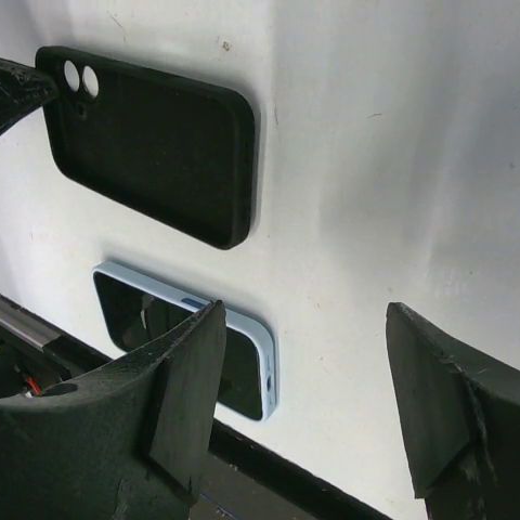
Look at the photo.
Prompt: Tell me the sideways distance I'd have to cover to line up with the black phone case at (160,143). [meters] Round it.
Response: It's 0.08 meters to the left.

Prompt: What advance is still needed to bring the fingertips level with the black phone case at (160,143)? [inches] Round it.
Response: About 4 inches along the axis.

